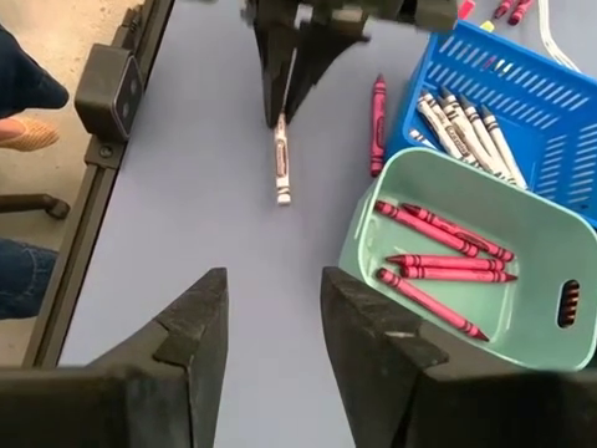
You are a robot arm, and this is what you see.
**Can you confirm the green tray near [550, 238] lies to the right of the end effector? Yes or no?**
yes

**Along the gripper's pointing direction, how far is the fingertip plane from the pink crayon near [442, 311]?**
roughly 14.8 centimetres

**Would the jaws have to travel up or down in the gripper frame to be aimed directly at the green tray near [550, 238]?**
down

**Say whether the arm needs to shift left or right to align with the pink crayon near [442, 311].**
right

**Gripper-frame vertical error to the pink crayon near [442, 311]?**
down: 10.1 centimetres

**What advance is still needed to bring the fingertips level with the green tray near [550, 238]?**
roughly 16.1 centimetres

